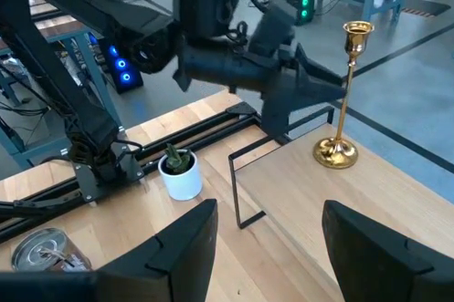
Prompt: Is the gripper's fingertip position past the gold holder seen at column 334, row 150 after moving 8 inches forward? Reply YES or NO.
Response: NO

Prompt: which way should the gripper go, right or left, to line up with the slim stem seen at column 353, row 62?
Response: right

Prompt: Looking at the image, is the gold holder seen at column 334, row 150 to the left or to the right of the gripper's fingertips?
Response: right

Prompt: Quick one: down or up in the image to get the gripper lined up with the slim stem seen at column 353, row 62?
Response: up

Prompt: To get the gold holder seen at column 334, row 150 onto the slim stem seen at column 353, row 62, is the required image direction down or up?
Response: up

